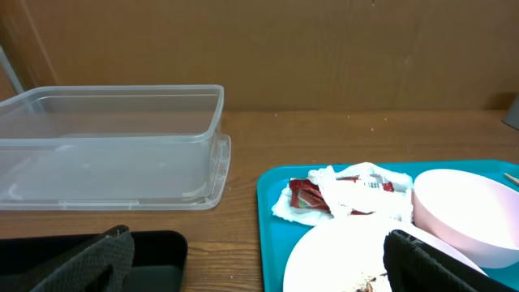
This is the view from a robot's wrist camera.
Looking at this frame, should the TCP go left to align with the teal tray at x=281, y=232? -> No.
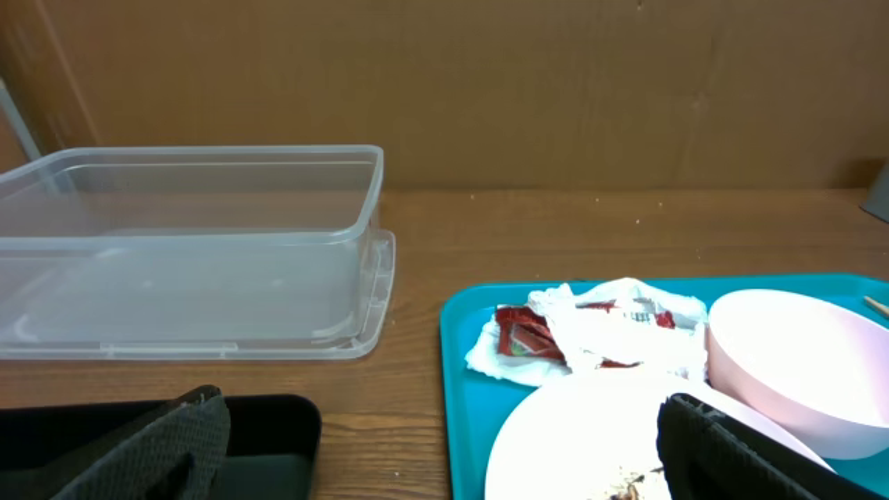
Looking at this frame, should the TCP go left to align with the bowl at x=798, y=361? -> No.
